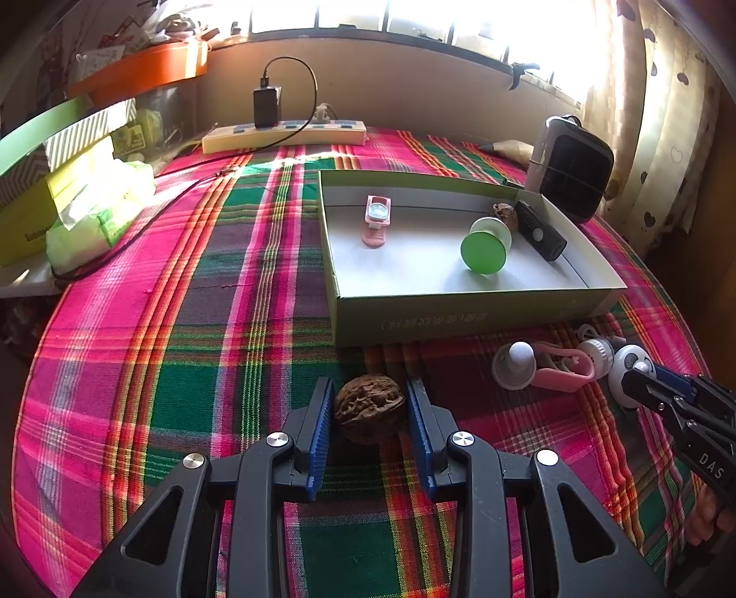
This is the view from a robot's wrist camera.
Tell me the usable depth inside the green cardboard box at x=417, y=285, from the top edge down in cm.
3.6
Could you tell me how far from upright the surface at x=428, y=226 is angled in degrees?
89
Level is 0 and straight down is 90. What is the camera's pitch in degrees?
47
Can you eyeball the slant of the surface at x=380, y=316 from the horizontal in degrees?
89
